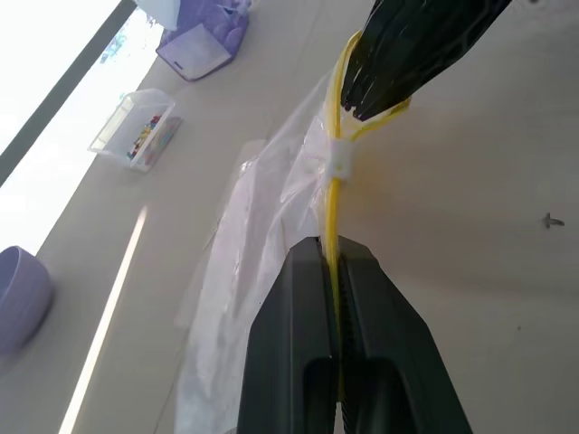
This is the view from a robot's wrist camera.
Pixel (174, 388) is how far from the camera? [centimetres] 24.5 cm
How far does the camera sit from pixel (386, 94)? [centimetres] 11.1 cm
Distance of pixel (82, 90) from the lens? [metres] 0.750 m
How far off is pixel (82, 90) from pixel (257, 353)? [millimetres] 869 mm
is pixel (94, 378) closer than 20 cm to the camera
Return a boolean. False
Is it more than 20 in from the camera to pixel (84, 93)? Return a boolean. True
